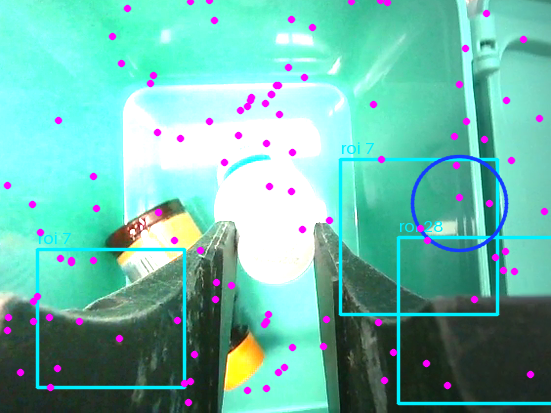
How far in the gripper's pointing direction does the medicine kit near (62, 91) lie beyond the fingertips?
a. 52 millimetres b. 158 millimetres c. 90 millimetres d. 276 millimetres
a
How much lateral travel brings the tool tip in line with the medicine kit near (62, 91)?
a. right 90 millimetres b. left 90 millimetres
b
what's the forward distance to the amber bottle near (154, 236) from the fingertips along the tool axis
19 millimetres
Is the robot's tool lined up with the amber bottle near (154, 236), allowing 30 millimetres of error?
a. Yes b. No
b
